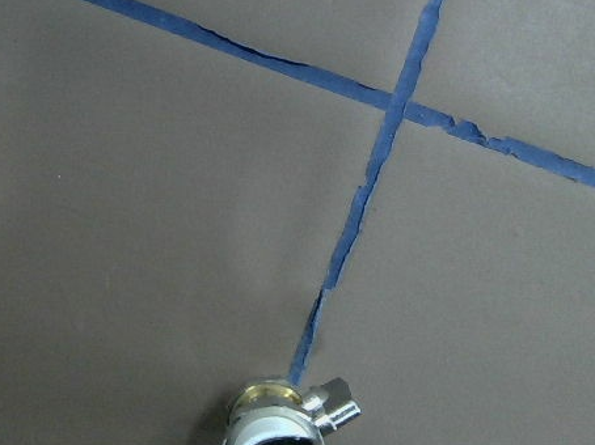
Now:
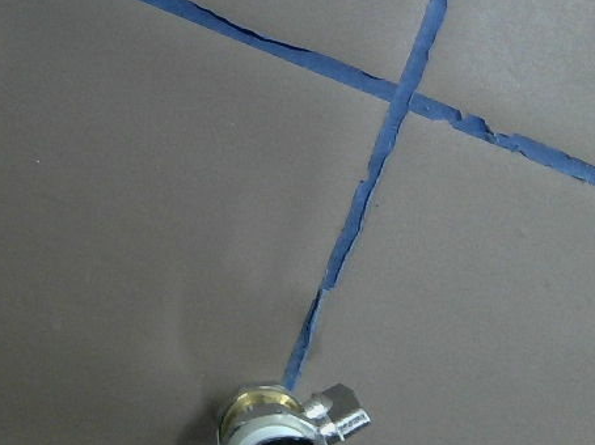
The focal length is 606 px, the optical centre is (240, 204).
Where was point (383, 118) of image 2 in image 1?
[379, 126]
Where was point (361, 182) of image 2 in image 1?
[359, 187]
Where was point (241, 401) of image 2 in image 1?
[249, 393]
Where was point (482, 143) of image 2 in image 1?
[475, 147]
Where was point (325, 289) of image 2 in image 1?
[327, 289]
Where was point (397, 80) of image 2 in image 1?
[392, 90]
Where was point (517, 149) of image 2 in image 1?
[509, 152]
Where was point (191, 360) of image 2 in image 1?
[203, 357]
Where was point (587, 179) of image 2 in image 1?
[579, 179]
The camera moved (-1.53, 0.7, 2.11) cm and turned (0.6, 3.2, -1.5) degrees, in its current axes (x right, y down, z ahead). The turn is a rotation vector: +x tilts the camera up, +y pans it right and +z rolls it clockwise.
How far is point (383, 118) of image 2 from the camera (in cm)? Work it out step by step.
Match in image 1: (379, 126)
Lens distortion: small
With the camera's turn undone = (379, 126) rotated by (-0.6, -3.2, 1.5) degrees = (346, 136)
Parallax in x = 346 - 383 = -37 px
Pixels from centre = 346 - 240 = 106 px
Depth = (focal length · move right - pixels from centre · move ahead) / parallax = (606 · (-1.53) - 106 · 2.11) / (-37) = (-927.18 - 223.66) / (-37) = -1150.84 / (-37) = 31.1 cm
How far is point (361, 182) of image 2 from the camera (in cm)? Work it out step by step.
Match in image 1: (359, 187)
Lens distortion: small
With the camera's turn undone = (359, 187) rotated by (-0.6, -3.2, 1.5) degrees = (324, 196)
Parallax in x = 324 - 361 = -37 px
Pixels from centre = 324 - 240 = 84 px
Depth = (focal length · move right - pixels from centre · move ahead) / parallax = (606 · (-1.53) - 84 · 2.11) / (-37) = (-927.18 - 177.24) / (-37) = -1104.42 / (-37) = 29.8 cm
